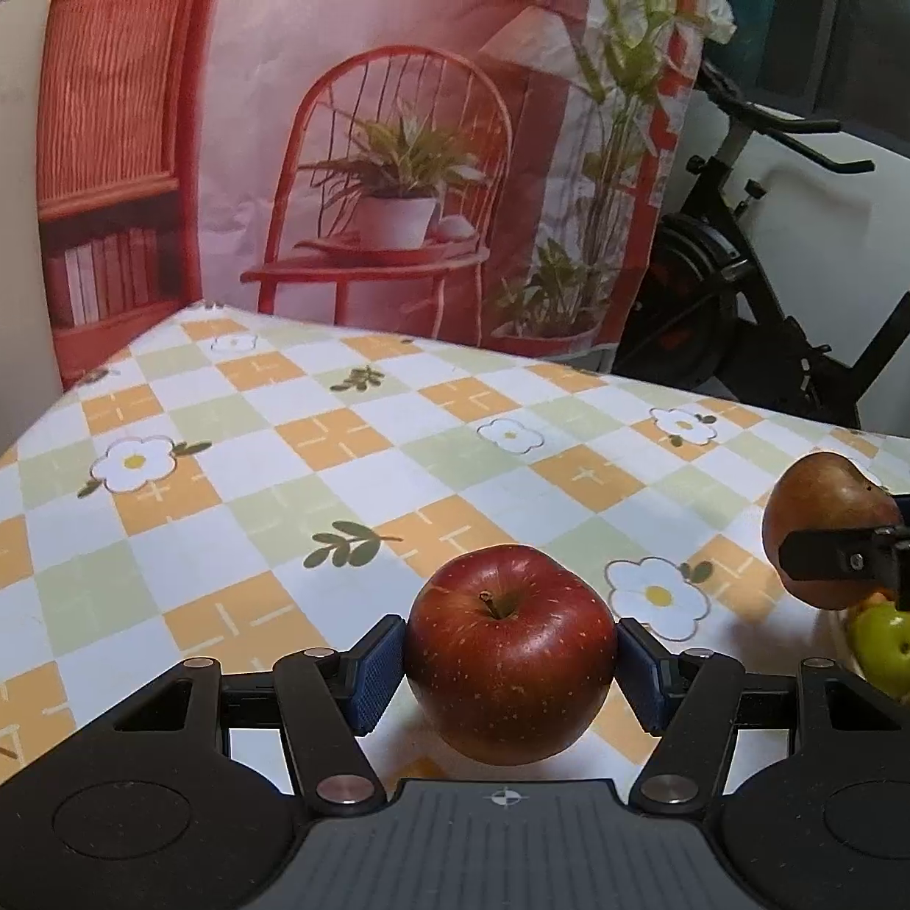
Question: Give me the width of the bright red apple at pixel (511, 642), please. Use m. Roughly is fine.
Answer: 0.06

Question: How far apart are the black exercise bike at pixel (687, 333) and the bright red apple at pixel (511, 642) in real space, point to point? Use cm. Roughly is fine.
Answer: 136

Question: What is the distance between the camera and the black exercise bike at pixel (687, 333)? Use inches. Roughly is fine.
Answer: 52

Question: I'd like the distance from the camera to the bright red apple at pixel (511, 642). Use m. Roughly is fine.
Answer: 0.13

